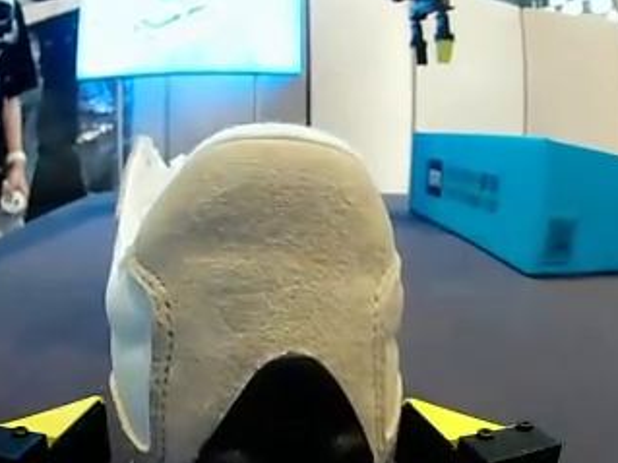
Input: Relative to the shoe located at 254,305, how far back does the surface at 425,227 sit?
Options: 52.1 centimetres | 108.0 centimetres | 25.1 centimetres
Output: 52.1 centimetres
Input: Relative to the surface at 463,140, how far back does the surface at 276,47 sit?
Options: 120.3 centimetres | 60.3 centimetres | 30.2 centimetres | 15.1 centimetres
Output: 120.3 centimetres
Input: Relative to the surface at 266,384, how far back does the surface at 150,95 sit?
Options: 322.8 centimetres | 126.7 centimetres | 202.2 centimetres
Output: 202.2 centimetres
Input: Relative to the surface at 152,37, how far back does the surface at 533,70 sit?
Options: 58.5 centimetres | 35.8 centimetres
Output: 58.5 centimetres
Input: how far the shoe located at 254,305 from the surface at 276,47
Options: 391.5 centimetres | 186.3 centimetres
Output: 186.3 centimetres
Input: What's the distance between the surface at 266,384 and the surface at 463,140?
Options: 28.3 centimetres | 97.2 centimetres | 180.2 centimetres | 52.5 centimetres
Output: 52.5 centimetres
